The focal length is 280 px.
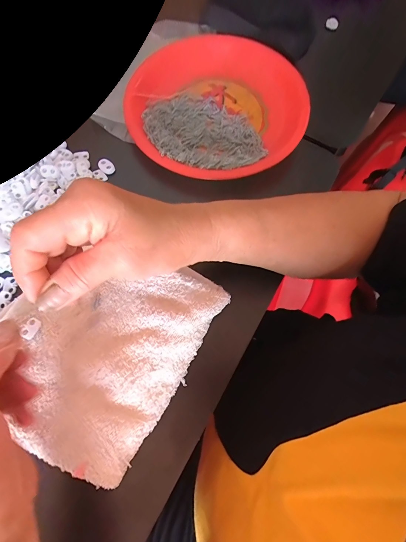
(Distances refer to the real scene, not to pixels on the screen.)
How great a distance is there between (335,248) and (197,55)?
32.8 cm

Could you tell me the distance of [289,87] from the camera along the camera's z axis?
1.168 ft

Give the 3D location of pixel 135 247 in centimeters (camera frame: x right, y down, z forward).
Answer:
(-4.0, -1.4, 16.6)

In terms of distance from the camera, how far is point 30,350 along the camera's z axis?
24.9cm

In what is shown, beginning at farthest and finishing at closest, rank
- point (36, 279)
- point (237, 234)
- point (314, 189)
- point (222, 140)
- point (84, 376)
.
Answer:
point (314, 189) → point (222, 140) → point (84, 376) → point (237, 234) → point (36, 279)

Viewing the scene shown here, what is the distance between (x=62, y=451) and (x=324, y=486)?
0.190m

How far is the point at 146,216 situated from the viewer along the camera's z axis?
0.170 metres

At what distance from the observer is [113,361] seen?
24.0 centimetres

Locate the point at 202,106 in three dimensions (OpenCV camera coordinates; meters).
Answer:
(0.000, -0.215, 0.365)

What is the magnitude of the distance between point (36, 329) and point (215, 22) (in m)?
0.470

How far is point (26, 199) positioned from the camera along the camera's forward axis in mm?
307

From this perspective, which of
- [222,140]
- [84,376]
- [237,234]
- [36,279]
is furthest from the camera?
[222,140]

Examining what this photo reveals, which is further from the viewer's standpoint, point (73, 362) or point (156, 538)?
point (156, 538)

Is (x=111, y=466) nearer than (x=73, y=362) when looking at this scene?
Yes

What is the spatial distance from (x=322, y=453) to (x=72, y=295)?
0.625 feet

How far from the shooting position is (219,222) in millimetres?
206

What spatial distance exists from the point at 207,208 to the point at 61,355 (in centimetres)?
17.8

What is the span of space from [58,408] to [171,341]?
10.7cm

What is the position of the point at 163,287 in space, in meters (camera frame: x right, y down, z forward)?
(-0.039, 0.016, 0.272)

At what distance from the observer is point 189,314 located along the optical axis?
0.832ft

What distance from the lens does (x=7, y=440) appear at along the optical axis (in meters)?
0.156

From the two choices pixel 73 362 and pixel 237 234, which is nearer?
pixel 237 234

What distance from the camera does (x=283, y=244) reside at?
241 millimetres
